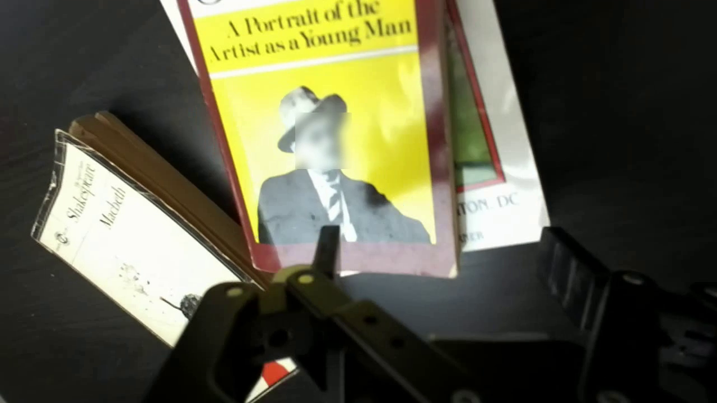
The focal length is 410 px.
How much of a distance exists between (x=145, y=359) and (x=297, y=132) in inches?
9.39

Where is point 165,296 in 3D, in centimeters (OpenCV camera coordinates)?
(-12.4, 6.0, 26.1)

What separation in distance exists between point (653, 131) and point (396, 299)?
0.145 meters

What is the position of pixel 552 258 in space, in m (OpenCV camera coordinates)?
(0.070, 0.020, 0.149)

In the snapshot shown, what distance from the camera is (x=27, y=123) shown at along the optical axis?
0.244 m

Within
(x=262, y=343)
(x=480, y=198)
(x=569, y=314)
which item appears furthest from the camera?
(x=480, y=198)

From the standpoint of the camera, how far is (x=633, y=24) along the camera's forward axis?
15.2cm

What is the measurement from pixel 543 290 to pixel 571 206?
0.047 metres

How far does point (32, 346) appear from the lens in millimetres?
340

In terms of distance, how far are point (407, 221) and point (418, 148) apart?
0.113 ft

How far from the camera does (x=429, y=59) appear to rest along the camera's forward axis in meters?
0.156

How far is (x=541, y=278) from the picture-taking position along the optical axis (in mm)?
158

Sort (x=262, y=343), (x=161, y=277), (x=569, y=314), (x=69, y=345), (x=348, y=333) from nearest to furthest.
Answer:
(x=348, y=333) → (x=262, y=343) → (x=569, y=314) → (x=161, y=277) → (x=69, y=345)

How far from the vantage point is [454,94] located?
17.3 cm

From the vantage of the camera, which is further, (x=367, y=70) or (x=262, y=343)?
(x=367, y=70)

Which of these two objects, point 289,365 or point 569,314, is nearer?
point 569,314

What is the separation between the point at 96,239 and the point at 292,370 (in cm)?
14.9

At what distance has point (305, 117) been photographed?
17.7 centimetres

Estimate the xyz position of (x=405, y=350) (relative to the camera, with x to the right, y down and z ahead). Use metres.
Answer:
(0.009, 0.030, 0.084)

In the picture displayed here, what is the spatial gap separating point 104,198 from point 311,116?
0.476 ft

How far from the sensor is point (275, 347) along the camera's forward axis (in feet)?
0.379

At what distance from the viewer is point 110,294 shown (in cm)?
27.6

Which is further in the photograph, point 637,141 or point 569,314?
point 637,141
